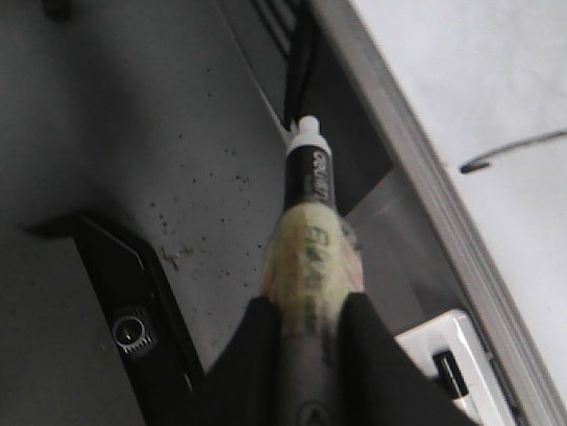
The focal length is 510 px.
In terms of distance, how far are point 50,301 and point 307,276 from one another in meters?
0.677

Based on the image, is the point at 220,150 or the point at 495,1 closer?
the point at 495,1

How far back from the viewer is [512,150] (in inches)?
8.71

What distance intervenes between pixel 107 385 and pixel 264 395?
2.413ft

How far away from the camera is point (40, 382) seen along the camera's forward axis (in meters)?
0.620

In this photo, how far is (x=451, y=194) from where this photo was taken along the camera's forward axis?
0.799 feet

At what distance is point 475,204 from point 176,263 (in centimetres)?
86.1

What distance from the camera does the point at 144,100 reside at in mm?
1107

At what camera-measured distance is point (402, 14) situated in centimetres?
24.3

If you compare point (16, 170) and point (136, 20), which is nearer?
point (16, 170)

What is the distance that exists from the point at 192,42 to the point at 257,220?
430 millimetres

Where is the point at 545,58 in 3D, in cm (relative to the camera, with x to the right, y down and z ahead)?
(10.8, -6.3, 20.5)

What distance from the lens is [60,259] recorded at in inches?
30.79

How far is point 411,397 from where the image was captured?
76 mm

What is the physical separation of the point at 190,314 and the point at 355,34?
840 mm

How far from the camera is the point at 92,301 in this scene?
0.807m

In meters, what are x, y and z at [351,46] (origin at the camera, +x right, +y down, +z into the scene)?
(0.036, -0.086, 0.262)

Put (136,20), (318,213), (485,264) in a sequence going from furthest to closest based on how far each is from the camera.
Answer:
(136,20), (485,264), (318,213)

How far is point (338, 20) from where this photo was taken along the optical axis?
0.265 m

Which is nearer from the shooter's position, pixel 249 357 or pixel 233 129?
pixel 249 357

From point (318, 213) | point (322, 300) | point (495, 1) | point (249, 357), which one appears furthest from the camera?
point (495, 1)

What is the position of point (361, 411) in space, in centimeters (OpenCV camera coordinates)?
(1.2, 3.0, 7.7)

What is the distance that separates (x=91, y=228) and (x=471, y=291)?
78.6cm
